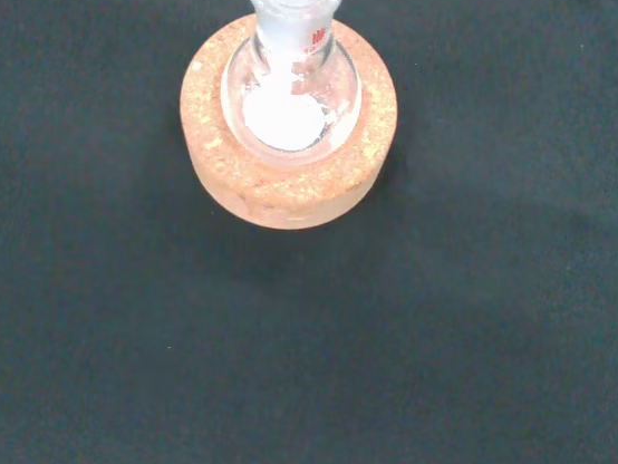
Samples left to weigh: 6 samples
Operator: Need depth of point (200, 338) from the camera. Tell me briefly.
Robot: Estimated at 9.6 in.
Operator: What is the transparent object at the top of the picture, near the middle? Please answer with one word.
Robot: Flask
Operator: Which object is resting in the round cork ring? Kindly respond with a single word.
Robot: Flask
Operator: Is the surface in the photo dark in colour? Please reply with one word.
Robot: Yes
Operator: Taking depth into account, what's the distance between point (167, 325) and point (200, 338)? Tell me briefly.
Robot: Just about 0.5 in.
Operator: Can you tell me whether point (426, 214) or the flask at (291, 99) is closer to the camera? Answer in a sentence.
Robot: That's the flask at (291, 99).
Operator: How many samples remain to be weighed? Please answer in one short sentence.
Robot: There are 6 samples left to weigh.
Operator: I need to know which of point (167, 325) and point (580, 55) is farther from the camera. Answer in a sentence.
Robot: My answer is point (580, 55).
